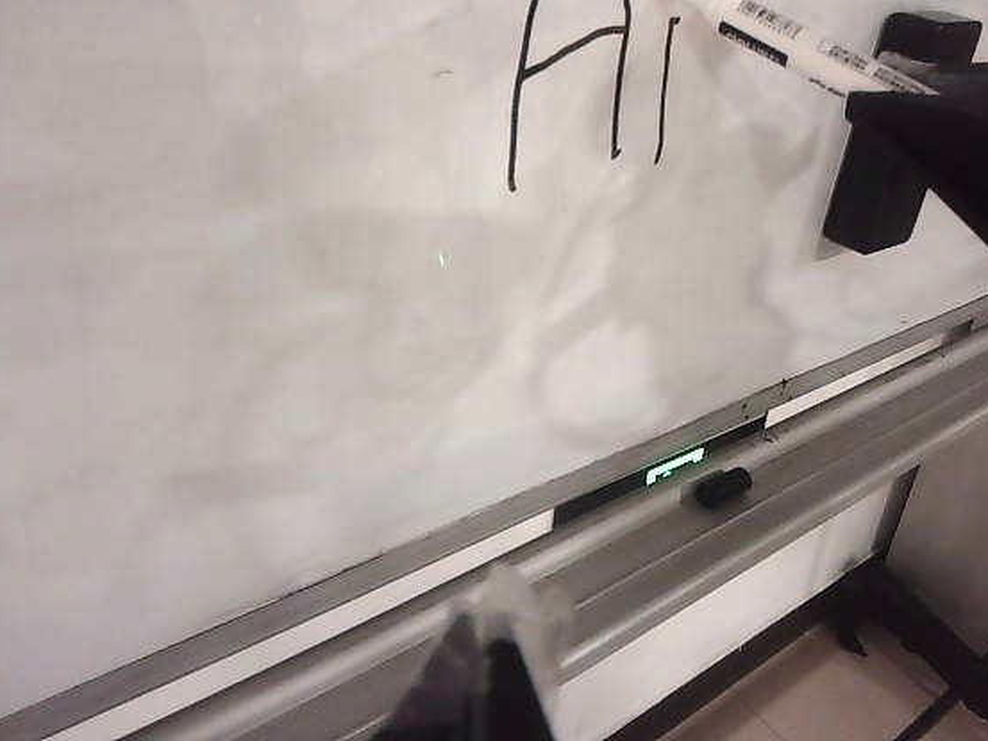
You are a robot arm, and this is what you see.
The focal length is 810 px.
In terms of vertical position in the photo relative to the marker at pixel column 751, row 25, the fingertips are further down.
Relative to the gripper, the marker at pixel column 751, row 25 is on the right.
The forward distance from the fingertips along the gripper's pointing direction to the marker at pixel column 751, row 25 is 24 centimeters.
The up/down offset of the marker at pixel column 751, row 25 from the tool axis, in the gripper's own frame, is 3 centimeters up.
